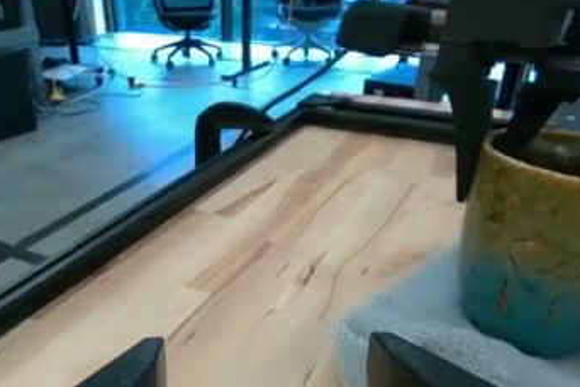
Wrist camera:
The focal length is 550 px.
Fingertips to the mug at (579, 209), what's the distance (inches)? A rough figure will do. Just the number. 9
